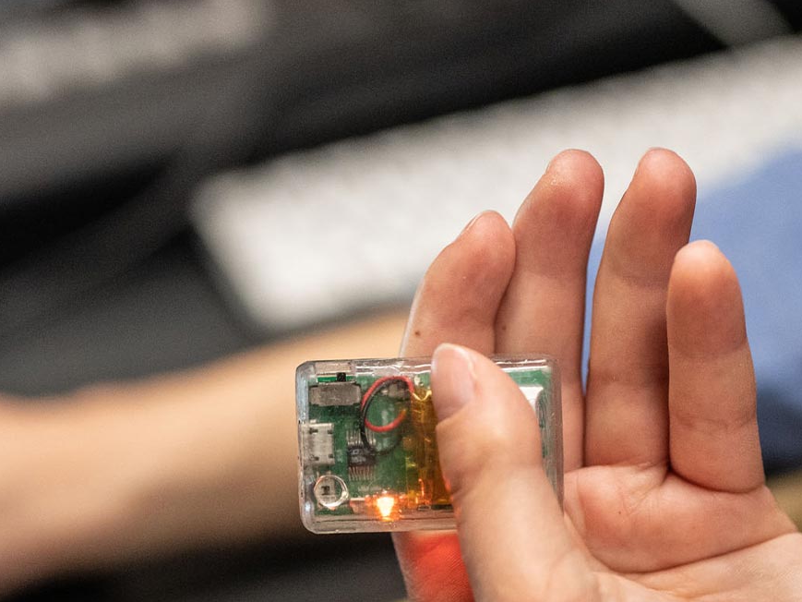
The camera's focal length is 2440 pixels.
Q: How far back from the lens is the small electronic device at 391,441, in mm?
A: 532 mm
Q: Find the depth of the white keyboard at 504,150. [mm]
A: 925 mm
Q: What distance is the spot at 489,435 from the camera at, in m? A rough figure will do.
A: 0.51 m
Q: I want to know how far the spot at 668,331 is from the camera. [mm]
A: 528 mm
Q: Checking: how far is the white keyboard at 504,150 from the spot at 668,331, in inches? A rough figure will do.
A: 16 in
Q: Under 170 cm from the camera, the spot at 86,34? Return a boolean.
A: true
